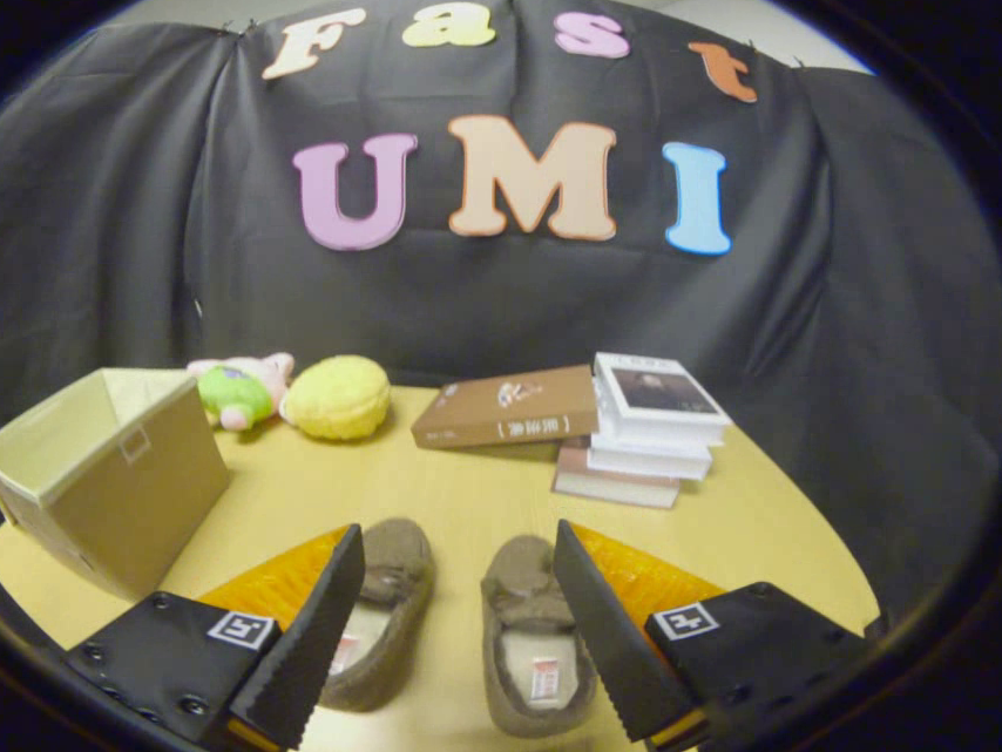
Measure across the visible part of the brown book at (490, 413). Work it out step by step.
Real span ≈ 25.8 cm
Opposite edges: (414, 424), (595, 398)
Span in the image = √((595 − 414)² + (424 − 398)²) = 183 px
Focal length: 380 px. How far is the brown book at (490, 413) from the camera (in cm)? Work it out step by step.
Distance = focal length × real span / span in the image = 380 × 25.8 / 183 = 53.6 cm
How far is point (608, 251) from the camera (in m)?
0.725
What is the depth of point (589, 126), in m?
0.613
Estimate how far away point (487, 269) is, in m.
0.783
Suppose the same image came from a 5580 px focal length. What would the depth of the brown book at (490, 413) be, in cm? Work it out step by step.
Distance = focal length × real span / span in the image = 5580 × 25.8 / 183 = 786.7 cm
